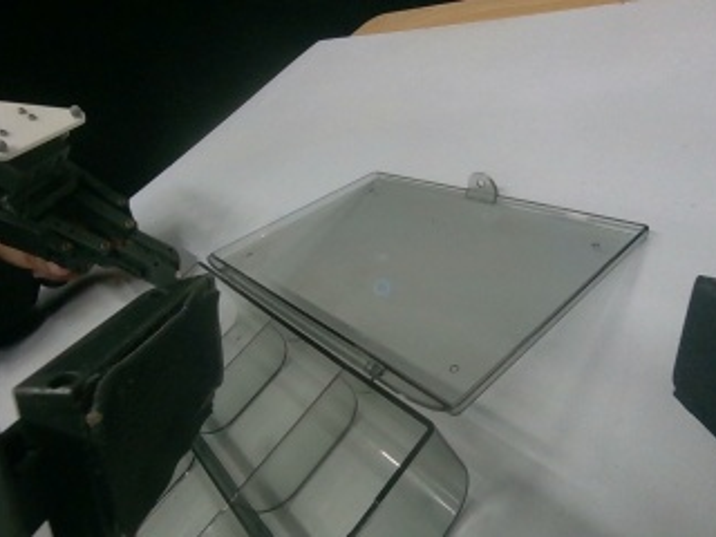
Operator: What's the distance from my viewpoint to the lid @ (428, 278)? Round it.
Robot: About 10 inches
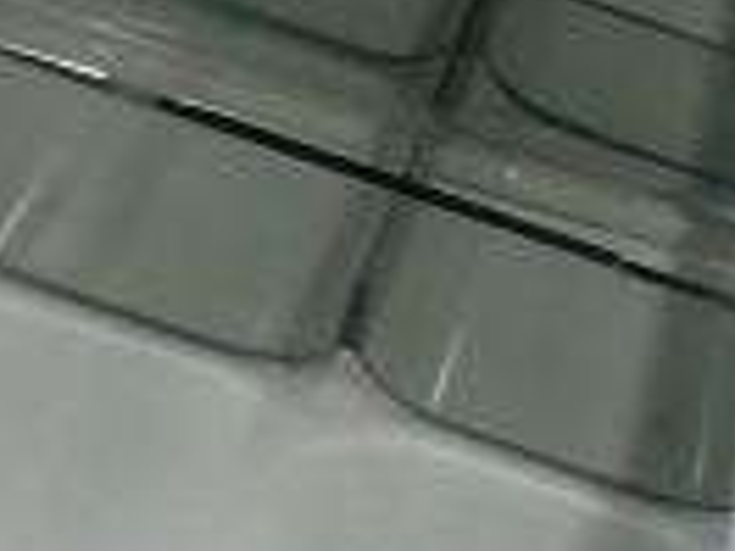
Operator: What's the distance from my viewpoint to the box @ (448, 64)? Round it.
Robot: About 7 inches
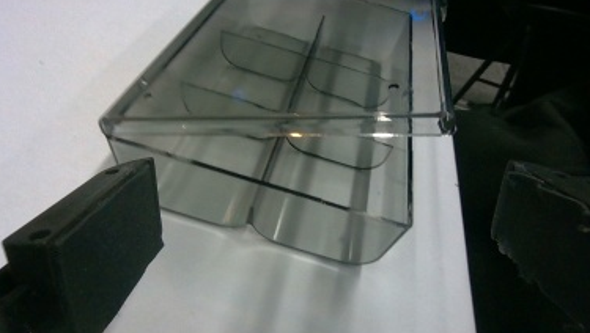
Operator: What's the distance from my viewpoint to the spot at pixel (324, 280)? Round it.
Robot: About 6 inches
